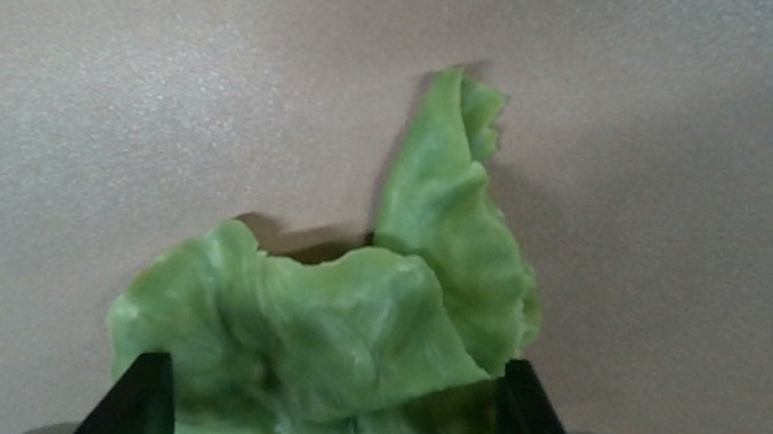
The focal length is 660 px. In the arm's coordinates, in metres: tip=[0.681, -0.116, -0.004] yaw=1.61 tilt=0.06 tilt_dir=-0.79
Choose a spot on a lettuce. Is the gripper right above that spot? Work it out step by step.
Lettuce: pixel (322, 365)
Where the gripper would land: (334, 398)
Offset right in the image ~ 0.001 m
Offset up in the image ~ 0.019 m
Image right, in the arm's axes = (cos(yaw), sin(yaw)) = (cos(1.61), sin(1.61)) = (-0.039, 0.999)
Image up, in the arm's axes = (-sin(yaw), cos(yaw)) = (-0.999, -0.039)
Move = offset right * image right + offset up * image up = 0.001 * (-0.039, 0.999) + 0.019 * (-0.999, -0.039) = (-0.019, 0.000) m
Goal = tip + move = (0.681, -0.116) + (-0.019, 0.000) = (0.662, -0.116) m
Distance to move = sqrt((-0.019)**2 + 0.000**2) = 0.019 m
Lined up (within 0.02 m)? 0.019 < 0.02, so yes
